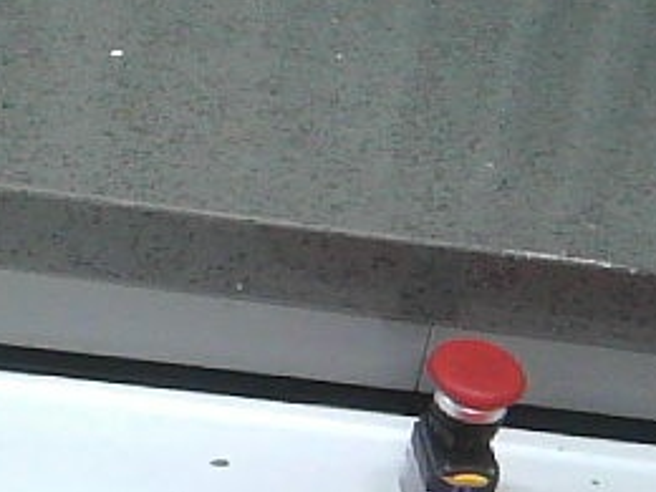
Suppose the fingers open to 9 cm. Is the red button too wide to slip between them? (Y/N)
N.

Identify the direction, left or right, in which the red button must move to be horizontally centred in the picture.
Left.

